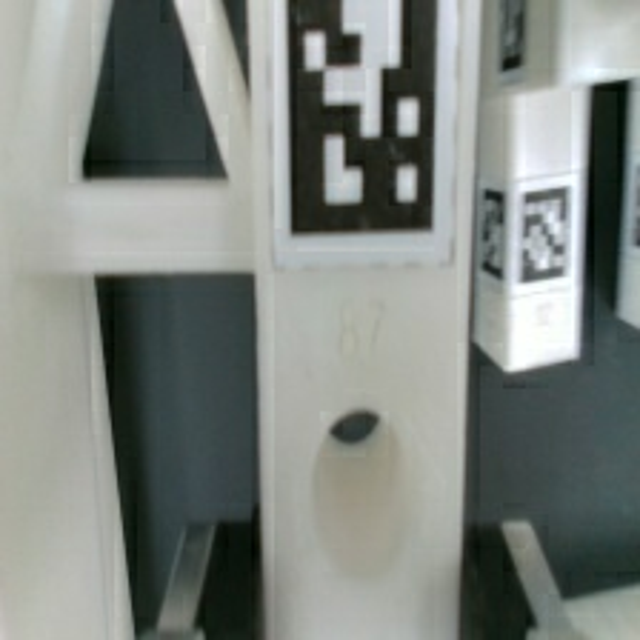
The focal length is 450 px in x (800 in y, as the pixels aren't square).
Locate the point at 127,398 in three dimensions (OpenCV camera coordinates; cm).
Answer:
(-9.2, 2.2, 21.2)

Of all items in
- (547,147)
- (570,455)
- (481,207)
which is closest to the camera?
(547,147)

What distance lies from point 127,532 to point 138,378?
0.147ft

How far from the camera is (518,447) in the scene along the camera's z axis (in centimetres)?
22.1

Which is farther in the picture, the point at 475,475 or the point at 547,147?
the point at 475,475

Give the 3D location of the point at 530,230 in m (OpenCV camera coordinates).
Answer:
(0.081, -0.019, 0.179)

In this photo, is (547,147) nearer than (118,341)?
Yes

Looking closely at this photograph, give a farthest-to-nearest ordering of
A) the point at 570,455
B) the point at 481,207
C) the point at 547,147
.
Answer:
the point at 570,455, the point at 481,207, the point at 547,147

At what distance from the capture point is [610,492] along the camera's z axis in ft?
0.738

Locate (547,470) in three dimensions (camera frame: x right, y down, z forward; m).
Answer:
(0.109, 0.043, 0.223)

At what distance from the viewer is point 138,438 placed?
0.214 meters

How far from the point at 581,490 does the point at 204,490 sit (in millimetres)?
185

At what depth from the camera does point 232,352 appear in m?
0.211

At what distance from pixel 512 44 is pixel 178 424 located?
0.551 feet

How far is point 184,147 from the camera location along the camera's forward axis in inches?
7.78

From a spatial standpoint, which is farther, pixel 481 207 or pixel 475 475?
pixel 475 475

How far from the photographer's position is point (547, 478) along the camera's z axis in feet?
0.733

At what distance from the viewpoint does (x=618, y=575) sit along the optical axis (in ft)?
0.757

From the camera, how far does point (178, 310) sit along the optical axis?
0.207 m

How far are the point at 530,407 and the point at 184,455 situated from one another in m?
0.167

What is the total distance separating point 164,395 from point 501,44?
0.167 meters

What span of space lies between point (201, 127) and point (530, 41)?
5.12 inches

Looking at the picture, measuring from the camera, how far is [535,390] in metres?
0.217
